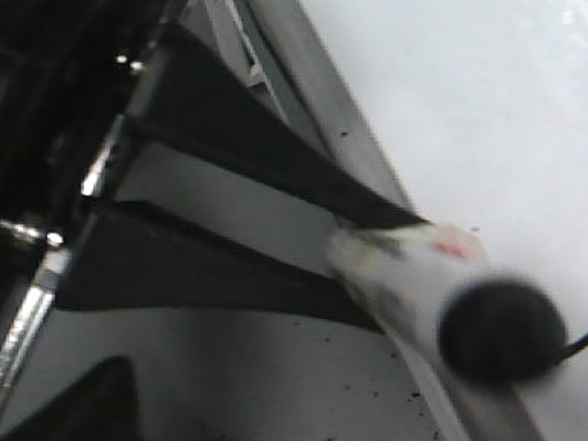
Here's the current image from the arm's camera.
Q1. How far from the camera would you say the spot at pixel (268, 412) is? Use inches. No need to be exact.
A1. Somewhere near 45 in.

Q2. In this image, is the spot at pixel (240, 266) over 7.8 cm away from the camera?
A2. yes

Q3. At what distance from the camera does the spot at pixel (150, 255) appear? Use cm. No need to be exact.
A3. I'd estimate 15 cm.

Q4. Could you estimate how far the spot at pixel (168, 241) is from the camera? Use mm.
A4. Approximately 152 mm.

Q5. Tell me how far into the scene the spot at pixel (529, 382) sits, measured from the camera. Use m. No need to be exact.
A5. Maybe 0.09 m.

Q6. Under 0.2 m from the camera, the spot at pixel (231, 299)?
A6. yes

